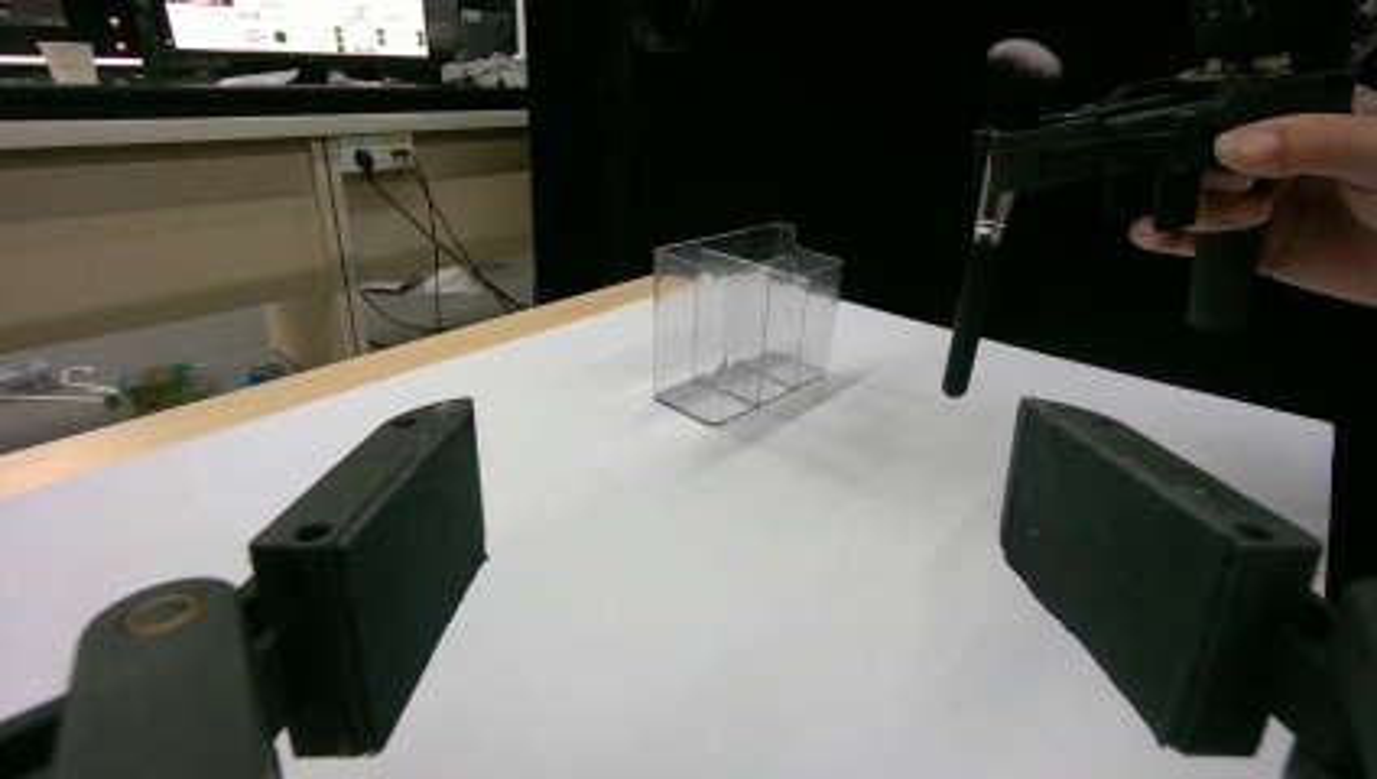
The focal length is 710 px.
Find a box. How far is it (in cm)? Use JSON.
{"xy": [748, 290], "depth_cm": 41.9}
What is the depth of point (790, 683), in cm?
26.4
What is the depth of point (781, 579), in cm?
31.7
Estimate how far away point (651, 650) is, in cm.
27.5
